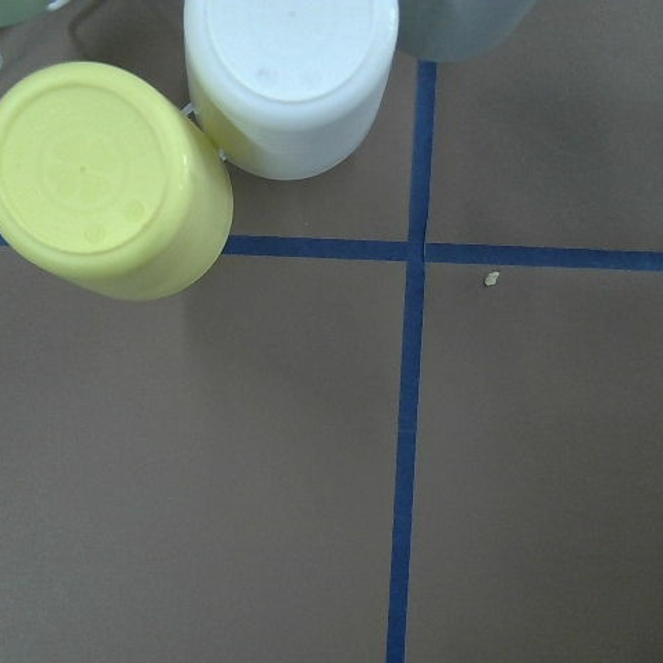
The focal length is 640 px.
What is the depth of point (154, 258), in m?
0.177
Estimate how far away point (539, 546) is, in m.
0.341
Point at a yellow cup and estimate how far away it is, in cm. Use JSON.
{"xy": [105, 187], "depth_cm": 16.9}
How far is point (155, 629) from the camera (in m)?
0.341
